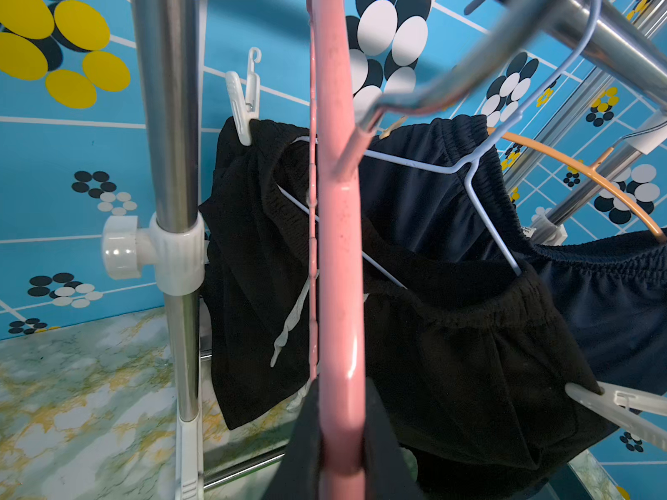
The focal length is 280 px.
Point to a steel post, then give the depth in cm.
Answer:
[172,129], 10.9 cm

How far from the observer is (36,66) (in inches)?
8.88

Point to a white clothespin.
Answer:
[241, 99]

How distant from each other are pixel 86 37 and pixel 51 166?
132 millimetres

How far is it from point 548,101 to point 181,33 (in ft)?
2.513

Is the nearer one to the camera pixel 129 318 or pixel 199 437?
pixel 199 437

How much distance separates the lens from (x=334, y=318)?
0.240 ft

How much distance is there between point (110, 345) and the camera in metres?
0.459

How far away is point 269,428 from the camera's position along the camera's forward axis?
47.1cm

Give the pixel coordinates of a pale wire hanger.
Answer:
(473,173)

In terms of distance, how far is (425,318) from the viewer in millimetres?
218

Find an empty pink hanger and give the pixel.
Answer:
(339, 259)

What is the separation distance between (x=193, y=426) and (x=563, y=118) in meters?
0.922

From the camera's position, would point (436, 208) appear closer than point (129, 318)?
Yes

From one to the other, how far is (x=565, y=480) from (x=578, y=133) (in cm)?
68.1

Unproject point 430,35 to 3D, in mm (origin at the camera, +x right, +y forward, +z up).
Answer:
(132, 365, 273)

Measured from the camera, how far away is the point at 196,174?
0.132 metres

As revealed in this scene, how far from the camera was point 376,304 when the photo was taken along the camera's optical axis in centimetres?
26.1

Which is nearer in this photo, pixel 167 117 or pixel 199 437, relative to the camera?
pixel 167 117

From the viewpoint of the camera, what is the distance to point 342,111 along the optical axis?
0.077 meters

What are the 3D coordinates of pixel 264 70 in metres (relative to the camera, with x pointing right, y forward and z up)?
(-0.076, 0.305, 0.189)
